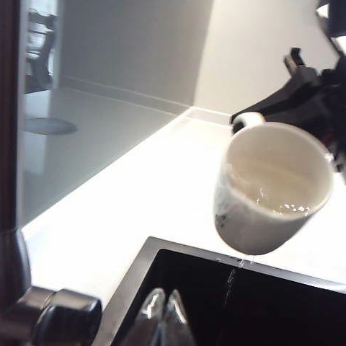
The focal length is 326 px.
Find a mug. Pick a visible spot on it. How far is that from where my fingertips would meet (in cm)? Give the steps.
Where the fingertips would meet: at (166, 304), depth ≈ 9.5 cm
Mug: at (272, 189), depth ≈ 27.1 cm
Ahead = object depth − fingertip depth = 27.1 − 9.5 = 17.6 cm
Right of the fingertips ≈ 7.0 cm
Down from the fingertips ≈ -2.5 cm
Total distance = √(ahead² + right² + down²) = √(17.6² + 7.0² + (-2.5)²) = 19.1 cm
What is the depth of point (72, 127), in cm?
45.8
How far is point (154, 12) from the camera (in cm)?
67.5
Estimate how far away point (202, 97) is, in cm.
132.4
